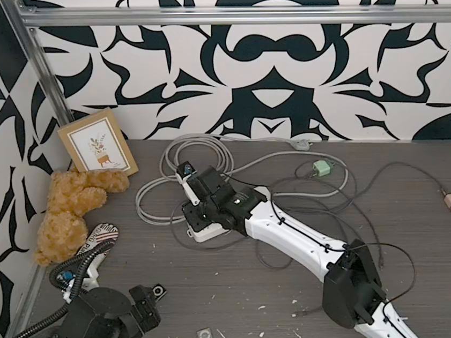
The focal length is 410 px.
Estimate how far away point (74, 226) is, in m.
0.942
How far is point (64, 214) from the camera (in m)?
0.960
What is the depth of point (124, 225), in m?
1.041
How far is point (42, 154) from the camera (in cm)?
107.9
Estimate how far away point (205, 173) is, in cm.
77.0
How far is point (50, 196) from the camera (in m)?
0.991
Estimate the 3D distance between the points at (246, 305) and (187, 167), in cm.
33.5
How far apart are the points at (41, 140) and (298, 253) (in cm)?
78.5
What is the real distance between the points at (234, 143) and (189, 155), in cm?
14.2
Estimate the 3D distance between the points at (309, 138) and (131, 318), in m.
0.856
